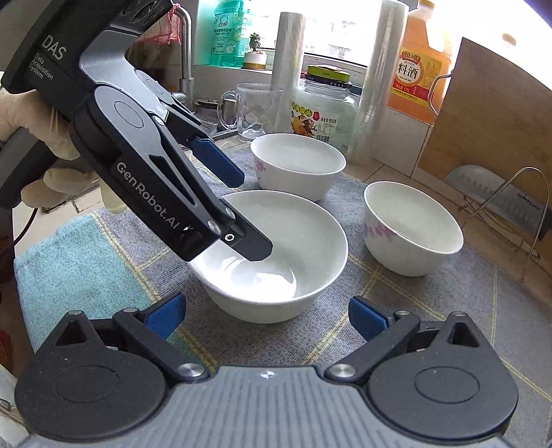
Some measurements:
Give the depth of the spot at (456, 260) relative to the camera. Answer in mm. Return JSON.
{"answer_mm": 249}

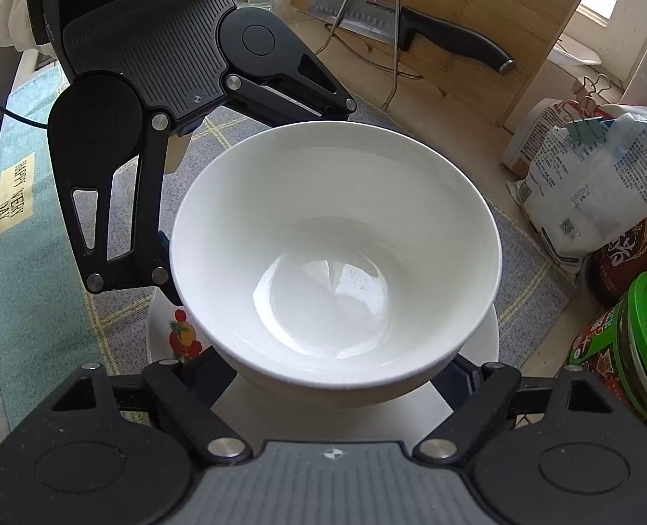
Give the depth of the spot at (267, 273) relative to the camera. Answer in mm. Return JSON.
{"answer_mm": 143}

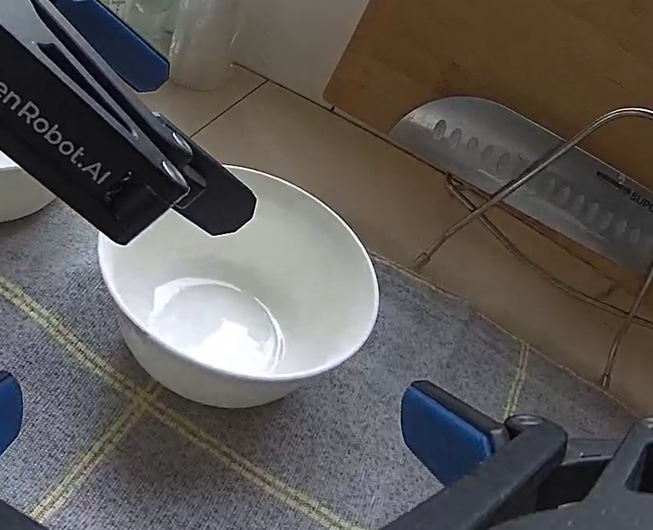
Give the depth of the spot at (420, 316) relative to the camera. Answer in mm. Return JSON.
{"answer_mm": 315}

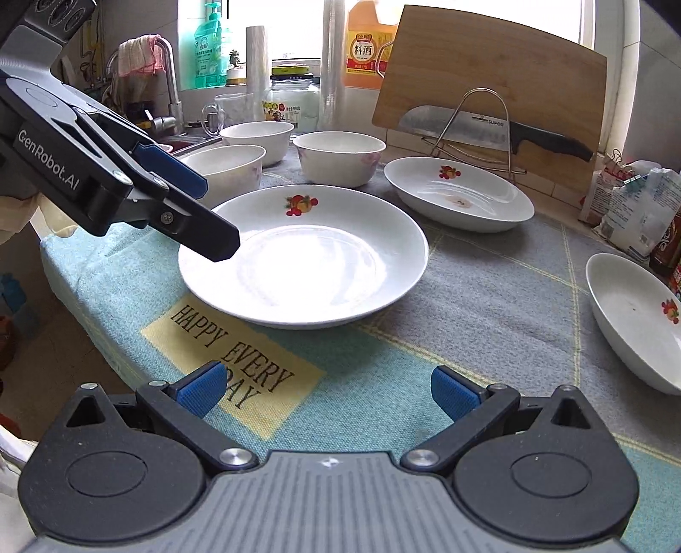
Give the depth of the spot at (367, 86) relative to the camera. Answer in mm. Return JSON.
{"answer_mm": 505}

